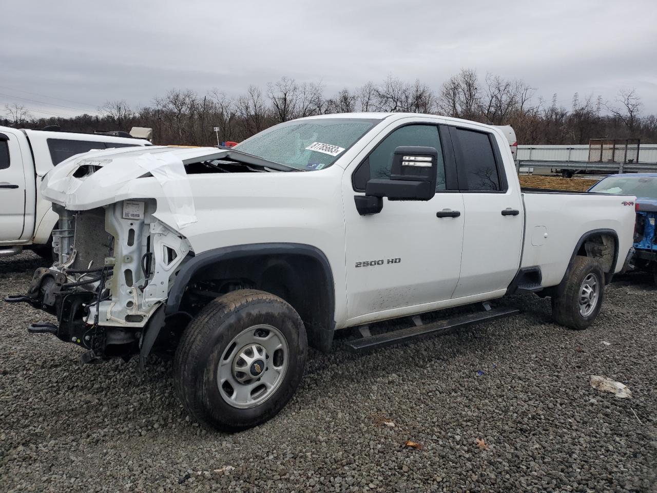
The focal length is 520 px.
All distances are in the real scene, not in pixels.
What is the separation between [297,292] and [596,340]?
3401 mm

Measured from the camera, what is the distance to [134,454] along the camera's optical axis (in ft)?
9.70

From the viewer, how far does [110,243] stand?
3.13m

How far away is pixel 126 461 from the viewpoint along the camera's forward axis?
2881 mm

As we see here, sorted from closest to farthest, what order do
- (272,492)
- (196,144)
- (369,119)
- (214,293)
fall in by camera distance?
(272,492) < (214,293) < (369,119) < (196,144)

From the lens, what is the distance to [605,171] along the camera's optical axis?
1040 inches

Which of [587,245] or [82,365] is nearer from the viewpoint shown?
[82,365]

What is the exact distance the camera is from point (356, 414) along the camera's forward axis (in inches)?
138

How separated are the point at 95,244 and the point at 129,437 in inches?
47.7

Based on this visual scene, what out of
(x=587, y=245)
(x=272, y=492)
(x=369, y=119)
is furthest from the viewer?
(x=587, y=245)

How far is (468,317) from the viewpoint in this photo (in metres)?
4.59

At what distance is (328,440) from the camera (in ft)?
10.4

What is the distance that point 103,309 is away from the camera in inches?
115

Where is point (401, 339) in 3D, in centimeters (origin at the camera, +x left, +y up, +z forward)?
(-55, -70, 392)

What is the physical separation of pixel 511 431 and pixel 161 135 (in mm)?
42708

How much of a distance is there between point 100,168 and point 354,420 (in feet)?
7.46

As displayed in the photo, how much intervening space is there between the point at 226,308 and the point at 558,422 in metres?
2.35

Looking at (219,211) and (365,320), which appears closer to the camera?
(219,211)

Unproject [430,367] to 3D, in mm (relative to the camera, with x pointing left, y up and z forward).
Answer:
(-849, -1012, 4352)

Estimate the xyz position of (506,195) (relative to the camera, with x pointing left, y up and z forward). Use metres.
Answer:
(-1.59, 0.45, 4.64)

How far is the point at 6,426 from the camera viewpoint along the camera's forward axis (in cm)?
318

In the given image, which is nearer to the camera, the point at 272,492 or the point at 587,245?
the point at 272,492

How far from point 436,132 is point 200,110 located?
43203 millimetres
